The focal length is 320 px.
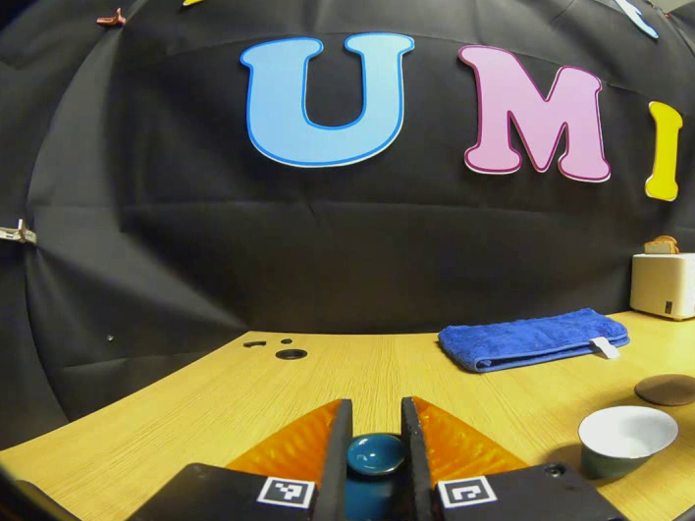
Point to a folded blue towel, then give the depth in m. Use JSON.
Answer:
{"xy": [531, 339], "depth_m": 0.433}

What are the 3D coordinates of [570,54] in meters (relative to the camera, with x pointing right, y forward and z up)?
(0.490, 0.422, 0.539)

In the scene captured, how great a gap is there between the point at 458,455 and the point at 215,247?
0.58 meters

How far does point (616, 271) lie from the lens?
545mm

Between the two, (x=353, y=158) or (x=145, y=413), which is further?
(x=353, y=158)

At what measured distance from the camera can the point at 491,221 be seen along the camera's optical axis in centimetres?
53.9

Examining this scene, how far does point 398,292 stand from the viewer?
58.7 centimetres

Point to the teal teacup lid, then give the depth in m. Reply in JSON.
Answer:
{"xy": [377, 454], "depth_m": 0.102}

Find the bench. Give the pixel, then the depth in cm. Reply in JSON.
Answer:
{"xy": [190, 398], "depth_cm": 30.3}

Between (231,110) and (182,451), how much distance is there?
0.59m

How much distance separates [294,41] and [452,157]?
0.41 meters

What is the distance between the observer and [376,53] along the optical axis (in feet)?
1.54

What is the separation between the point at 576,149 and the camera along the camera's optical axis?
47.9cm

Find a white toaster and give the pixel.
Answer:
(668, 284)

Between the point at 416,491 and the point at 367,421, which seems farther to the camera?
the point at 367,421

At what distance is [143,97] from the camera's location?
19.46 inches

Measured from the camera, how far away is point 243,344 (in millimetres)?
538

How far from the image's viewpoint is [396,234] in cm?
55.6

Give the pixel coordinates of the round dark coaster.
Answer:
(668, 389)

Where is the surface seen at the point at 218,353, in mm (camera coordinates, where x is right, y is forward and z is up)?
(-224, 486, -180)

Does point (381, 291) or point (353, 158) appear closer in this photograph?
point (353, 158)

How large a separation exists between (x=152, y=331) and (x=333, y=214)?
1.557 feet
